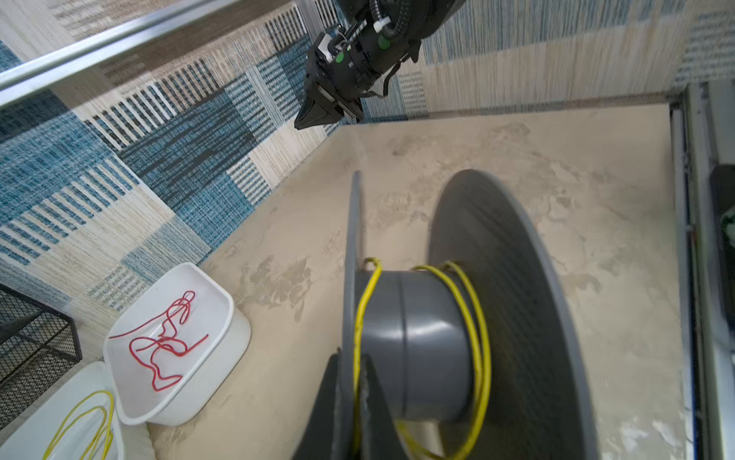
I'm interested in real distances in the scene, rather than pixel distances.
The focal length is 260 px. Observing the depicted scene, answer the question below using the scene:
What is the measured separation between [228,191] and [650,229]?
73.9cm

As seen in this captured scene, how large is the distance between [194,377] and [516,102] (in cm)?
74.1

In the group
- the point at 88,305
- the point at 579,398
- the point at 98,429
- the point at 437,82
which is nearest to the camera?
the point at 579,398

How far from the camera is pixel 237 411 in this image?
31.9 centimetres

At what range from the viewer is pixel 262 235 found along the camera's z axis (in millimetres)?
573

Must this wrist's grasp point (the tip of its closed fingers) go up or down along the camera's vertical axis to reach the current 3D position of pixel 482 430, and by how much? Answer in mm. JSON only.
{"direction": "down", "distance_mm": 30}

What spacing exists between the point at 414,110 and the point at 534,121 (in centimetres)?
31.7

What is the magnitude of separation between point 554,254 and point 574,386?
30.1 centimetres

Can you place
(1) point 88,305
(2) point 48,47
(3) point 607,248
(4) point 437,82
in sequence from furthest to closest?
(4) point 437,82 > (1) point 88,305 > (2) point 48,47 > (3) point 607,248

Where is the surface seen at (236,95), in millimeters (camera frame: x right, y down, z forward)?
(-281, -287, 623)

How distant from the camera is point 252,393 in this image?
329 millimetres

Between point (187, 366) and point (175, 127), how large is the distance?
1.440 ft

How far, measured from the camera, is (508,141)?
1.569ft

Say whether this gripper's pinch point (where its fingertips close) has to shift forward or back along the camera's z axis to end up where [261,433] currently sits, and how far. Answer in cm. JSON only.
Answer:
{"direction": "forward", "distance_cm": 19.7}

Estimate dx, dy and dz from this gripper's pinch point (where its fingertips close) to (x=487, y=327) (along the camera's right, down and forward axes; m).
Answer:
(0.057, -0.010, 0.013)

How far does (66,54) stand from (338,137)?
55.8cm

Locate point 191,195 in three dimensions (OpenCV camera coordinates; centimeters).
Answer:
(-36.6, -5.6, 58.6)

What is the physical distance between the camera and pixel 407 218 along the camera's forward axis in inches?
17.25

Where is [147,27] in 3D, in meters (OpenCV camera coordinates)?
(-0.353, -0.314, 0.443)

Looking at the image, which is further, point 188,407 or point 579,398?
point 188,407

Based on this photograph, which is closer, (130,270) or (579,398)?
(579,398)

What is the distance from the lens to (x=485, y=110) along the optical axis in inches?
24.23

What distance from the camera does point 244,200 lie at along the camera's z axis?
676 mm

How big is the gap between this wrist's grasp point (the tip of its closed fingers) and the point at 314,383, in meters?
0.253

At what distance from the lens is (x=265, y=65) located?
2.168ft

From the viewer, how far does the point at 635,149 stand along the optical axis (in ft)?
1.197
